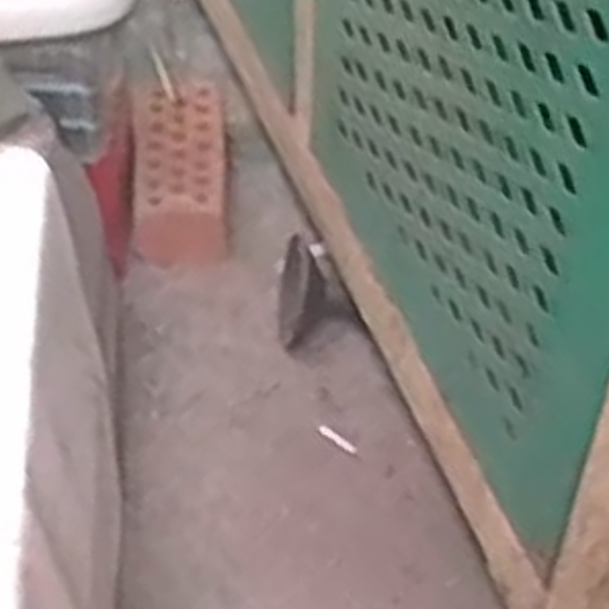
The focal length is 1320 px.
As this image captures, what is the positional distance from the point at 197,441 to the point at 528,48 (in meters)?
0.716

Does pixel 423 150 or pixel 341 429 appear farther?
pixel 341 429

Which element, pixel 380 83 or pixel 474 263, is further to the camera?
pixel 380 83

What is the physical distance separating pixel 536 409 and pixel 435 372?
20.7 centimetres

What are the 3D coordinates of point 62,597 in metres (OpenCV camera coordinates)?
(-0.194, 0.234, 1.045)

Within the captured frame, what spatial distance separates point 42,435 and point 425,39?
17.59 inches

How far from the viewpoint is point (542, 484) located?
104.3 centimetres

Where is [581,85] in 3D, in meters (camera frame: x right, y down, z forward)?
(0.172, -0.135, 0.829)

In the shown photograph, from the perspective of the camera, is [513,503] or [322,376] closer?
[513,503]

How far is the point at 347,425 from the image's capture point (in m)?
1.467

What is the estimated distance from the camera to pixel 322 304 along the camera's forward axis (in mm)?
1532

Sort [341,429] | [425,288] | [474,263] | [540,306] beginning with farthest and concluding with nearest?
[341,429] → [425,288] → [474,263] → [540,306]

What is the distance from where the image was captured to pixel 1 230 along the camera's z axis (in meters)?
1.216

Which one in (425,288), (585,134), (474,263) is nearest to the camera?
(585,134)

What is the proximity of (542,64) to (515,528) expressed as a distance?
42.9 cm

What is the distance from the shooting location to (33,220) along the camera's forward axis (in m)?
1.226

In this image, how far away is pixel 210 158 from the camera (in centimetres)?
165.1

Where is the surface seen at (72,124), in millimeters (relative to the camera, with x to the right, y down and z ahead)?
(-245, -189, 1436)

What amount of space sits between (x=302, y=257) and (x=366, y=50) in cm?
37.5

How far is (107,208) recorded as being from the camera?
60.68 inches

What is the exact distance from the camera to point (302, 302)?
1543mm

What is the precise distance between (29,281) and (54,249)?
0.074m

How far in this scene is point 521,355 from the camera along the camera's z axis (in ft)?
3.359
